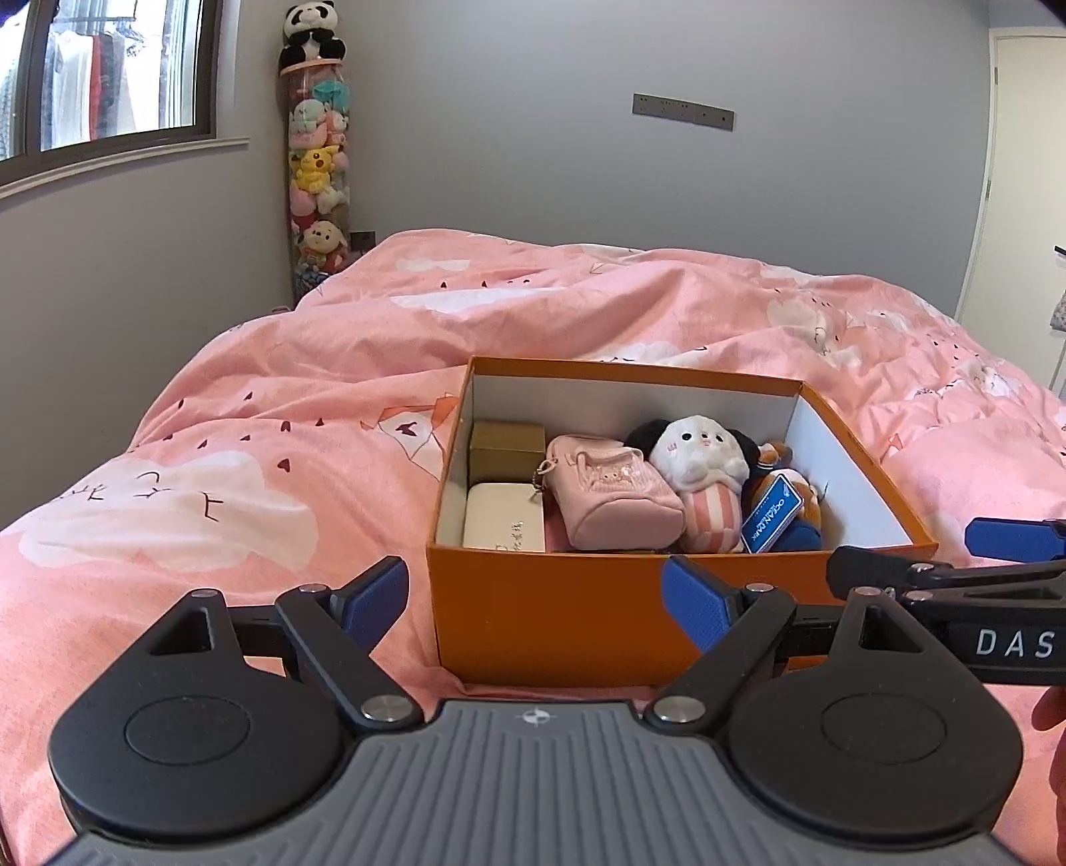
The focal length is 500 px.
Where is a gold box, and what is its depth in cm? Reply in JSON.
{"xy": [506, 447], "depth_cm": 38.3}
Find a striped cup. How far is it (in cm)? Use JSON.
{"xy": [713, 519], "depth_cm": 34.3}
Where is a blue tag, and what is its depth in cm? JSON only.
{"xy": [776, 510], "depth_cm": 33.5}
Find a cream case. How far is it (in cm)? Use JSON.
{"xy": [502, 527], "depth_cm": 35.0}
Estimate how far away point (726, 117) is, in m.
1.615
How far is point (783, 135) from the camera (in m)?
1.608
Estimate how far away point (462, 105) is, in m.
1.679
